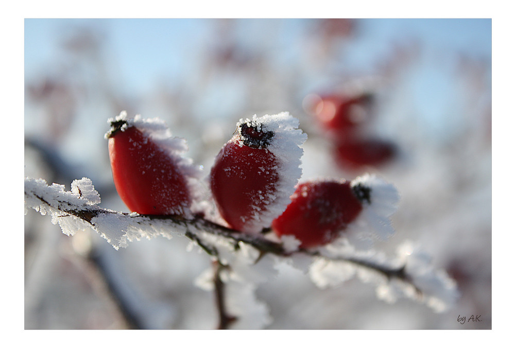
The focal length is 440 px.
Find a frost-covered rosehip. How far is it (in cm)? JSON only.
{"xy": [337, 209], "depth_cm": 8.5}
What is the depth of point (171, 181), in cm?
7.7
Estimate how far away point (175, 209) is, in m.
0.078
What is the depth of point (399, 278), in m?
0.103
